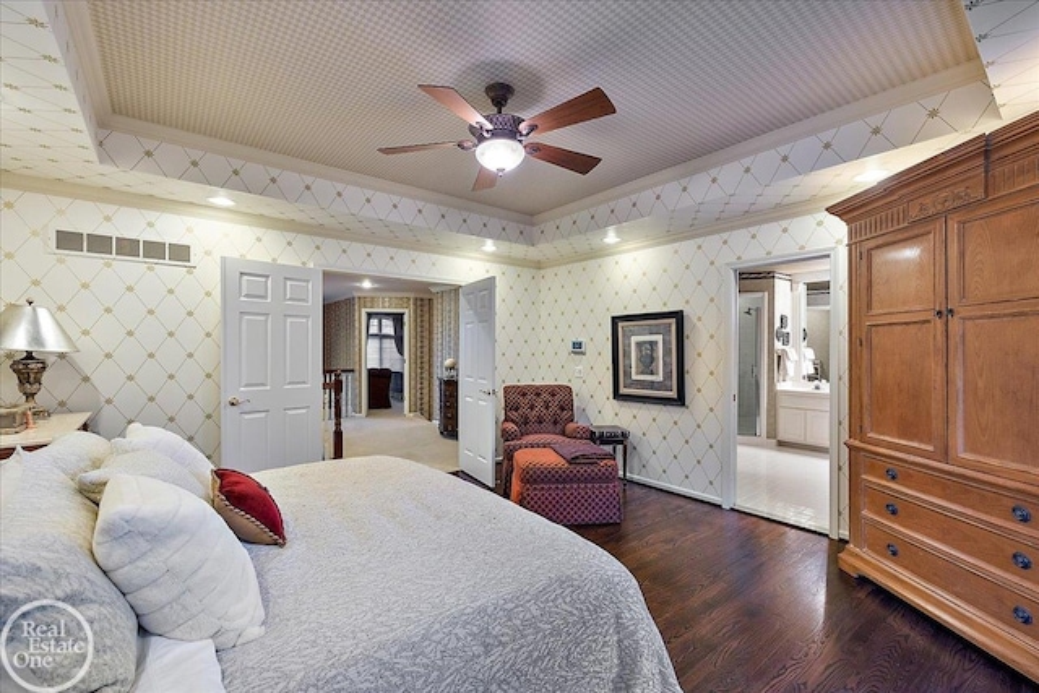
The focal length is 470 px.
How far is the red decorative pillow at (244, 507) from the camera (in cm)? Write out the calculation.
Opposite edges: (217, 468), (280, 546)
Actual size ≈ 34.1 cm
Size in pixels = √((280 − 217)² + (546 − 468)²) = 100 px
Distance from the camera = focal length × actual size ÷ size in pixels = 470 × 34.1 ÷ 100 = 160.3 cm
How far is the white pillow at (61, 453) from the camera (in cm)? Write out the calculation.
Opposite edges: (29, 467), (99, 435)
Actual size ≈ 26.1 cm
Size in pixels = √((99 − 29)² + (467 − 435)²) = 77 px
Distance from the camera = focal length × actual size ÷ size in pixels = 470 × 26.1 ÷ 77 = 159.3 cm
